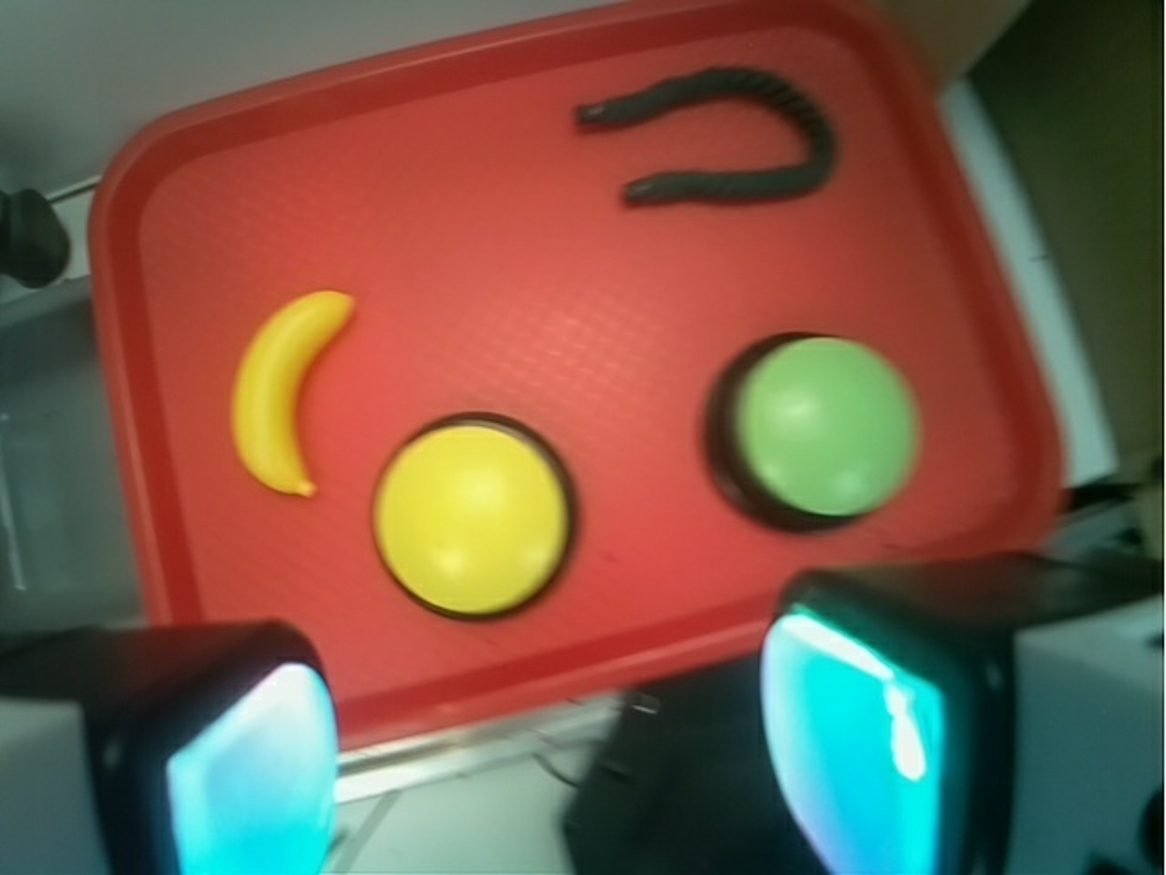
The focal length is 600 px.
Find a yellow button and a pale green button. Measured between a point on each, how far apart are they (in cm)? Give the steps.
Yellow button: at (470, 514), depth ≈ 23.0 cm
Pale green button: at (824, 414), depth ≈ 23.5 cm
Gap in the image plane ≈ 14.4 cm
Depth gap = 23.5 - 23.0 = 0.5 cm
Total distance = sqrt(gap in the image plane^2 + depth gap^2) = sqrt(14.4^2 + 0.5^2) = 14.4 cm
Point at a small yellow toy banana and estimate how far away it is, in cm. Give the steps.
Location: (288, 341)
Edge pixels: (265, 483), (303, 296)
Size in the image = sqrt((303 - 265)^2 + (483 - 296)^2) = 191 px
Physical size ≈ 8.1 cm
Depth = focal length * physical size / size in the image = 600 * 8.1 / 191 = 25.4 cm
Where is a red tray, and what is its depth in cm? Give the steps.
Location: (423, 181)
Edge pixels: (120, 459), (992, 256)
Size in the image = sqrt((992 - 120)^2 + (459 - 256)^2) = 895 px
Physical size ≈ 40.3 cm
Depth = focal length * physical size / size in the image = 600 * 40.3 / 895 = 27.0 cm
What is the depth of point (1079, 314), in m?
0.276
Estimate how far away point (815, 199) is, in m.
0.276
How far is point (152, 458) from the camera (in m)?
0.257
